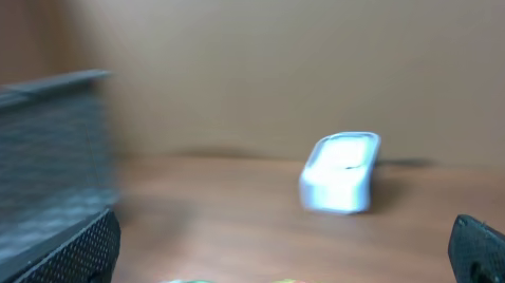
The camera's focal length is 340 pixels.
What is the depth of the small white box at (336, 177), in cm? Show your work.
Real span: about 14.0 cm
Endpoints: (331, 212), (344, 132)
Apparent span = sqrt((344 - 331)^2 + (212 - 132)^2) = 81 px
Distance = focal length * real span / apparent span = 340 * 14.0 / 81 = 58.8 cm
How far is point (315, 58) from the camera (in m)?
0.68
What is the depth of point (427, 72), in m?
0.59
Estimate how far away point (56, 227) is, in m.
0.54
